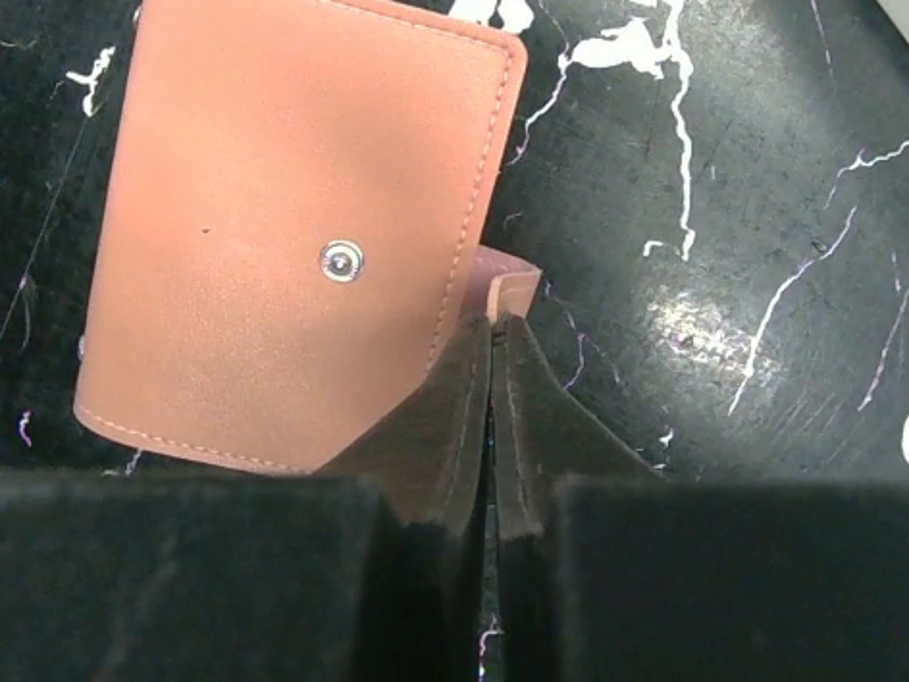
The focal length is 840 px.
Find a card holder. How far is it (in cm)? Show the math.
Location: (293, 272)
Opposite edges: (110, 187), (536, 269)
Span in the image = sqrt((536 - 110)^2 + (269 - 187)^2) = 434 px
True span ≈ 8.9 cm
Distance = focal length * true span / span in the image = 840 * 8.9 / 434 = 17.2 cm
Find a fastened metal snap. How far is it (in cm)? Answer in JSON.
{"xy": [345, 259], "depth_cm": 16.9}
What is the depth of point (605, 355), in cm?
19.2
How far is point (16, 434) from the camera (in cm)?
20.3
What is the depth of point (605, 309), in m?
0.189
